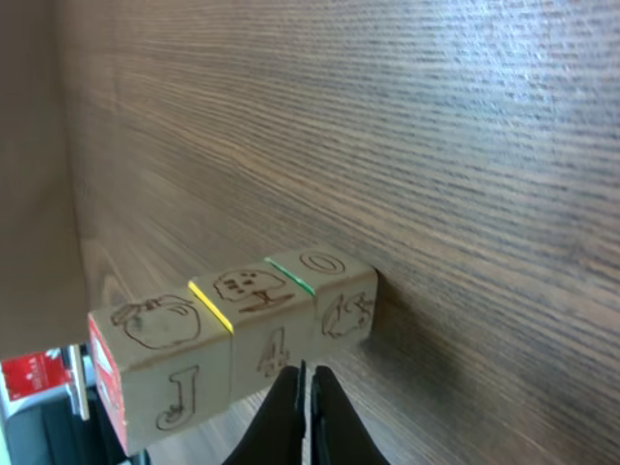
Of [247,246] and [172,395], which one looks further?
[247,246]

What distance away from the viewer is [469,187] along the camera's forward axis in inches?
4.72

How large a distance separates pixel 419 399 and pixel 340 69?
121mm

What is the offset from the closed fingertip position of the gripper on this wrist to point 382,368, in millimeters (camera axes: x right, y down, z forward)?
(29, 17, 65)

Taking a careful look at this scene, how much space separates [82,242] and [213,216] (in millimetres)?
466

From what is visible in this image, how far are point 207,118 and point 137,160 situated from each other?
0.14 meters

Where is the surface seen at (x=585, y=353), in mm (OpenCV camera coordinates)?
(68, 30, 103)

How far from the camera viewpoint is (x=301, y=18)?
16.2 centimetres

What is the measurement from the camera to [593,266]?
98 mm

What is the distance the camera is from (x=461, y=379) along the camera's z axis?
133 mm

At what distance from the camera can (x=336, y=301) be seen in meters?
0.14

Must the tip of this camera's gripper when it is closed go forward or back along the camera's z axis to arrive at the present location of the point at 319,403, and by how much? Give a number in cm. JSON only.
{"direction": "back", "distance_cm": 2.1}

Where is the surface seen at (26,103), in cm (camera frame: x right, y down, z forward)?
(-36.7, -16.7, 53.5)

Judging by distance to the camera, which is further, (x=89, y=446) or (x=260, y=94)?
(x=89, y=446)

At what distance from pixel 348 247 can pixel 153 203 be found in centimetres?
22.4

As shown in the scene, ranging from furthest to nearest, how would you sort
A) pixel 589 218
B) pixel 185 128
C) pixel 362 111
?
pixel 185 128
pixel 362 111
pixel 589 218

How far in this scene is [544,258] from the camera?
0.11m

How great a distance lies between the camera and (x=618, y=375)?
0.10 metres

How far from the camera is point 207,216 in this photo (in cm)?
25.9

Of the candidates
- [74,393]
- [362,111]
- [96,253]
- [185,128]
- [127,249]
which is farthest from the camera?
[74,393]

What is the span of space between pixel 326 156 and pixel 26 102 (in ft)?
1.78

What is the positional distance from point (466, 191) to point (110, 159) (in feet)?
1.26

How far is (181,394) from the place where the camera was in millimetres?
114

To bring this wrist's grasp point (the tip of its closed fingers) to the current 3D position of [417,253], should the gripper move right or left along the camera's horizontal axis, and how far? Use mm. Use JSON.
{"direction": "right", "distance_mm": 36}

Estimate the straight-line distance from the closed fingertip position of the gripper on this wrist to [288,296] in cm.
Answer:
4.1

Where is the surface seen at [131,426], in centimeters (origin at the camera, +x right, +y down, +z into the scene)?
(-4.7, 5.1, 10.8)
